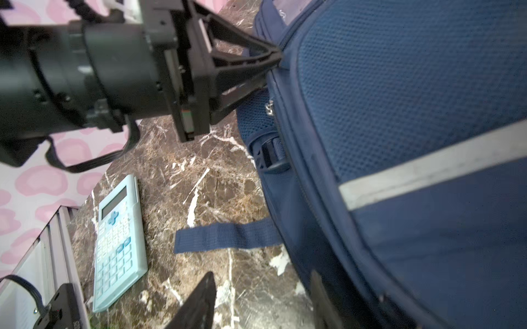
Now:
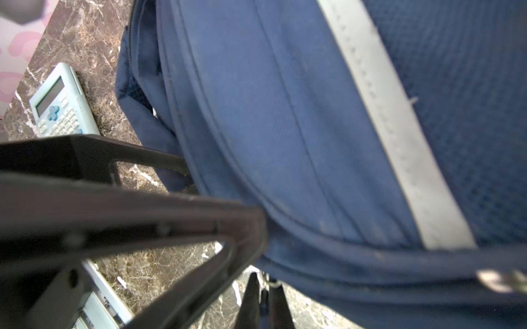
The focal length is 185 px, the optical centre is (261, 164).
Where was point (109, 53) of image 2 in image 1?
[165, 167]
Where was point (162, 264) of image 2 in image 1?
out of view
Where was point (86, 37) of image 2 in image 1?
[151, 153]
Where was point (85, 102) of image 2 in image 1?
[138, 209]
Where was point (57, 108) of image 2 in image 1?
[117, 214]
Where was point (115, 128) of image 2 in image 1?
[157, 237]
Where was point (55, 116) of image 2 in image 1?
[114, 221]
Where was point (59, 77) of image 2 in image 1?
[125, 187]
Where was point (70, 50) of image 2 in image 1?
[138, 162]
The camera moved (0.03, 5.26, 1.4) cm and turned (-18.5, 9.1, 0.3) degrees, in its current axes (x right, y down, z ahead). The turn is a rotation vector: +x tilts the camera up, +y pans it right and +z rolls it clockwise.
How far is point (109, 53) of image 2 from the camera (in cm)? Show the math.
Match in image 1: (165, 167)
Lens distortion: small, but non-square pixels can throw off triangulation
Estimated depth ≈ 24.5 cm
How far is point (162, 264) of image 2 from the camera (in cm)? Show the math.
Match in image 1: out of view, so can't triangulate
Estimated depth ≈ 17.8 cm
